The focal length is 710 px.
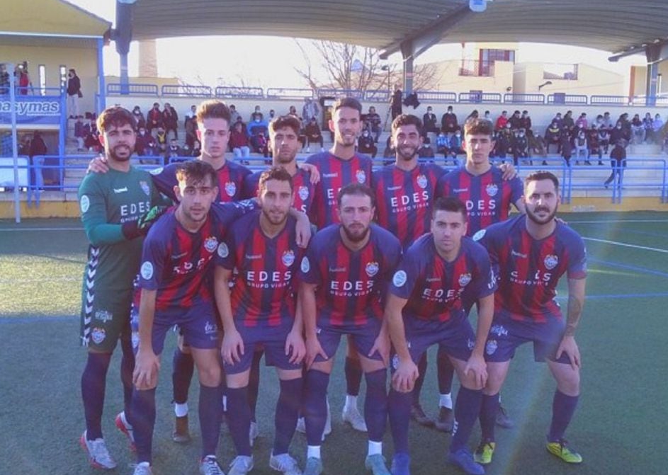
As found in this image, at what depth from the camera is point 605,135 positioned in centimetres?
2363

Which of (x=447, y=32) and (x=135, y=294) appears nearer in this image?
(x=135, y=294)

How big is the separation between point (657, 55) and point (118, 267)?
28.2 metres

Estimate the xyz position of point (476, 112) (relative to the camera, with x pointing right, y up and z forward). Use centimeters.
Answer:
(445, 392, 2229)

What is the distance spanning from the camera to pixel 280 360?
3870 mm

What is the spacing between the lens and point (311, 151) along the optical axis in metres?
20.2

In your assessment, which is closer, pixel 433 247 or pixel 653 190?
pixel 433 247

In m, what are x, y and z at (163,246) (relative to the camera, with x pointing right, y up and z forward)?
(-0.85, -0.05, 3.59)

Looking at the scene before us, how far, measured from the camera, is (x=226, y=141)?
13.5 feet

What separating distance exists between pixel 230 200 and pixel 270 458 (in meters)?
1.52

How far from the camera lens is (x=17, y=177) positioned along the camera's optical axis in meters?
14.4

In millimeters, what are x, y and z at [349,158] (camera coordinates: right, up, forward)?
(102, 517, 4649)

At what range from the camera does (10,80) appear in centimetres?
1414

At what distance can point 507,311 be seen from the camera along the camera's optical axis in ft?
13.9

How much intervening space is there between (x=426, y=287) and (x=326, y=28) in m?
21.7

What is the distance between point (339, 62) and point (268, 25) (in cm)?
1960

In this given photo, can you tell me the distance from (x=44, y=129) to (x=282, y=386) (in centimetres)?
1596

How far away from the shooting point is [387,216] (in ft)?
15.4

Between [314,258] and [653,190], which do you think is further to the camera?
[653,190]

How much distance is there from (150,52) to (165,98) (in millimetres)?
25204

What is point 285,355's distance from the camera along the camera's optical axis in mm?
3864
